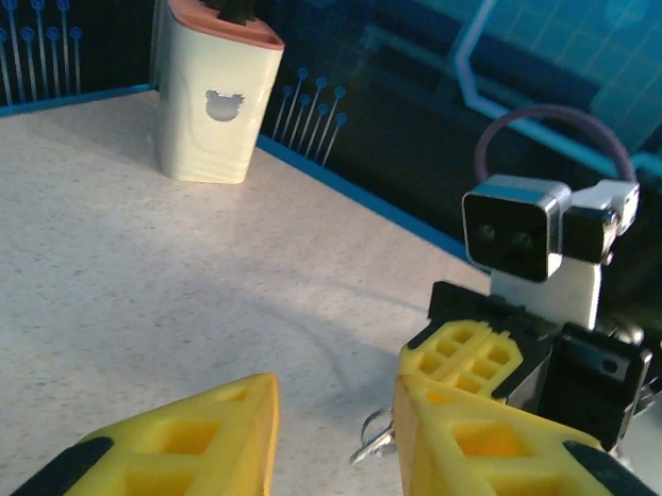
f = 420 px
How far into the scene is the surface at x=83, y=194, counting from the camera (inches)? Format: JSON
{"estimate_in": 19.0}
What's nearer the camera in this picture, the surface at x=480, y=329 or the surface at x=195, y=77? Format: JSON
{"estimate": "surface at x=480, y=329"}
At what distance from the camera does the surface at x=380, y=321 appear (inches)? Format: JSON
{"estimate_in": 19.2}
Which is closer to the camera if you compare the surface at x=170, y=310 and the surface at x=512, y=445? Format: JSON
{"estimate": "surface at x=512, y=445"}
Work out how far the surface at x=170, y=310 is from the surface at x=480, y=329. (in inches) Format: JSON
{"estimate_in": 12.1}
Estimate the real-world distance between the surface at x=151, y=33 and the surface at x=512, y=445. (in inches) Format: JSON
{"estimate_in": 34.4}
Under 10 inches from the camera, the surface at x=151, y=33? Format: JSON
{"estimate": false}
